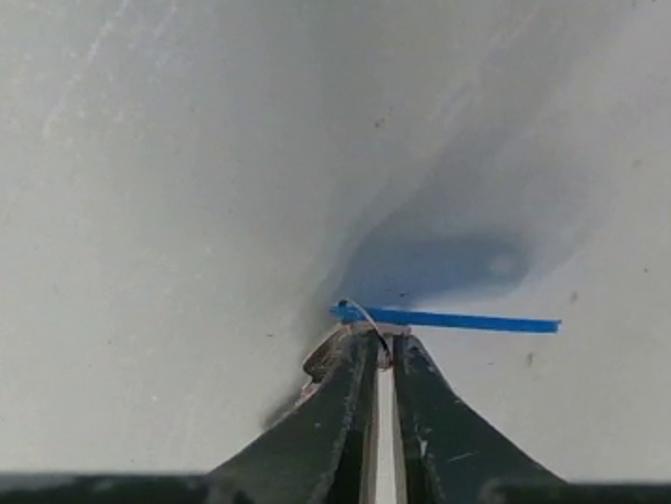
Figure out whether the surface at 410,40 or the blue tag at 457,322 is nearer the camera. the surface at 410,40
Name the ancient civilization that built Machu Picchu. the Inca
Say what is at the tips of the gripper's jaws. a small brownish item with a thin blue strip
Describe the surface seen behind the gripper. It is a plain, pale grey surface with a few small specks and faint marks.
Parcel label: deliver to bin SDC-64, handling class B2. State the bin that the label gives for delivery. The label says to deliver it to bin SDC-64.
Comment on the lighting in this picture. The lighting is dim and uneven, with a soft bluish shadow falling across the surface.
